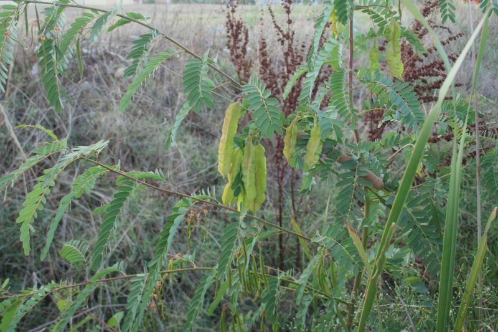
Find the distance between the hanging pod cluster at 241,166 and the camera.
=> 93.8cm
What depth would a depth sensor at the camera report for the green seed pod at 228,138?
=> 92.7cm
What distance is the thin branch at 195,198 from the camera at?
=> 104.0cm
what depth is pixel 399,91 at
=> 101.4cm
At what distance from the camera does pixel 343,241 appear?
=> 102.5cm
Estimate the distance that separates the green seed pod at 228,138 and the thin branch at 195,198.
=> 14.1cm
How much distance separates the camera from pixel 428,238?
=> 98.2cm
